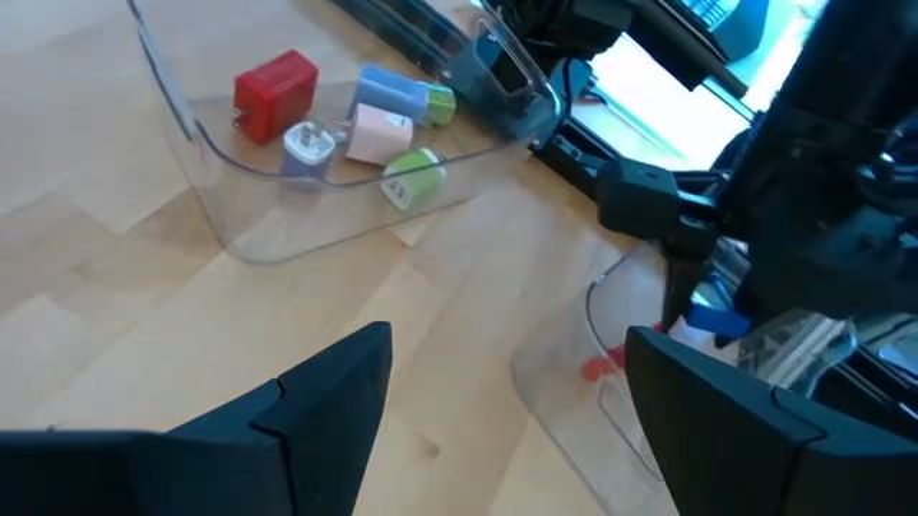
> Should the hand be moved left or right to match up with the red block at [276, 88]?
left
> Check the distance from my fingertips to the blue block at [390, 92].
around 307 millimetres
> how far forward along the tool axis is the red block at [276, 88] relative to the finger tips
around 244 millimetres
> How far should the fingers shift up or down, in the wrist frame, to be in line with the red block at [276, 88]?
up 60 millimetres
